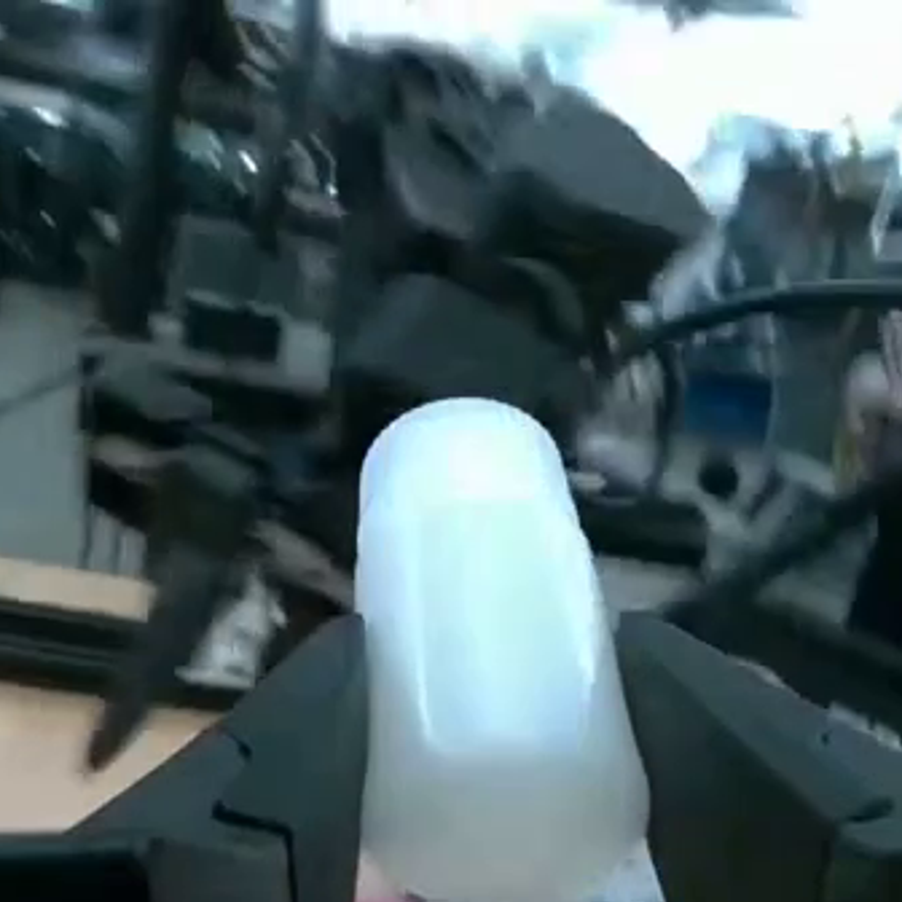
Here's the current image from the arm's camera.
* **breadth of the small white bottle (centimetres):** 3
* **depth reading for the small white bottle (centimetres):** 9
